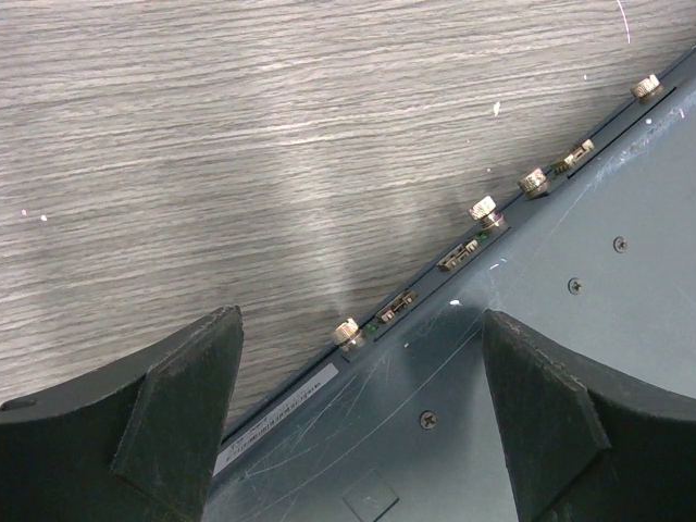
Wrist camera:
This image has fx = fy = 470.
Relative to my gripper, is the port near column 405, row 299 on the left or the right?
right
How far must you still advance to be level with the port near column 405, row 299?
approx. 15 mm
